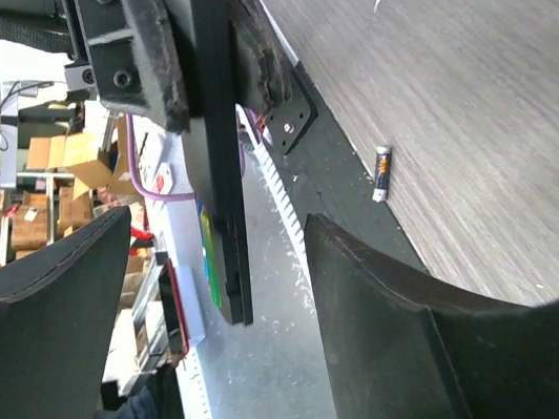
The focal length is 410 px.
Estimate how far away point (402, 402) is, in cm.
7.2
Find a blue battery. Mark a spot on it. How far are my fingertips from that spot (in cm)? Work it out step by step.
Where the fingertips would meet: at (216, 216), depth: about 14.9 cm
Blue battery: at (382, 166), depth: about 31.8 cm
Ahead = object depth - fingertip depth = 31.8 - 14.9 = 16.9 cm
Right of the fingertips: about 12.6 cm
Down from the fingertips: about -1.8 cm
Straight-line distance = sqrt(ahead^2 + right^2 + down^2) = sqrt(16.9^2 + 12.6^2 + (-1.8)^2) = 21.2 cm
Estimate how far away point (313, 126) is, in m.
0.407
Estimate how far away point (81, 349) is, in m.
0.097
